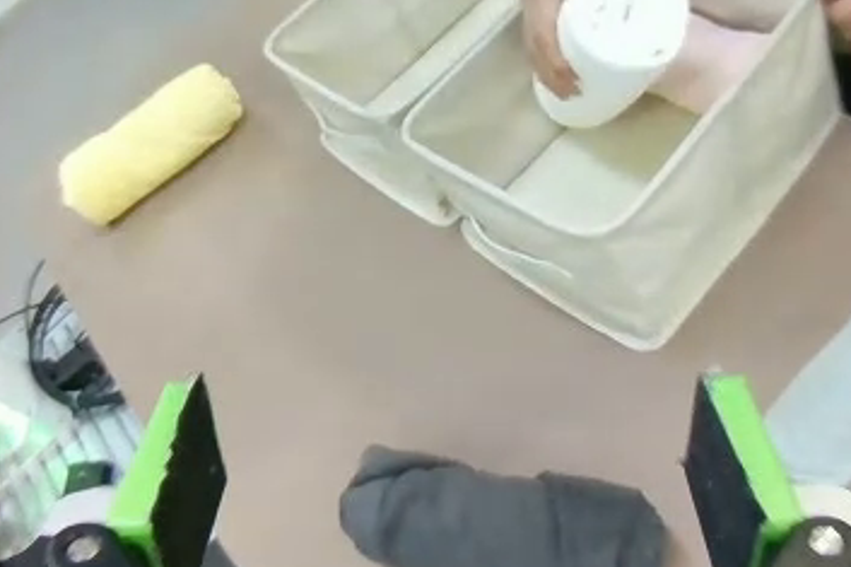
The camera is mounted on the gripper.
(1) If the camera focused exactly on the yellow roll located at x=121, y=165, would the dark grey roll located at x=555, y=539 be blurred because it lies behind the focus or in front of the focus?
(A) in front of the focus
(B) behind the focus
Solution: A
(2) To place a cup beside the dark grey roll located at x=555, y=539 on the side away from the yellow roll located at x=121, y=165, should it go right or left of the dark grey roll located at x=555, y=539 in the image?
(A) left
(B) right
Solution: B
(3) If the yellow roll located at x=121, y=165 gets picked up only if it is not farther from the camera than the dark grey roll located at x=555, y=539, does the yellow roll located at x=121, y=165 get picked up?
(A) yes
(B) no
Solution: B
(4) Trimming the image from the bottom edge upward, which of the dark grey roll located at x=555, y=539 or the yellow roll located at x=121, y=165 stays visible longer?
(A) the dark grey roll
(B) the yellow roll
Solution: B
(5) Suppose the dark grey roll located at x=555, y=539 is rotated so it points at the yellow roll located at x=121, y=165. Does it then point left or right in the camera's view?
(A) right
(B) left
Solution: B
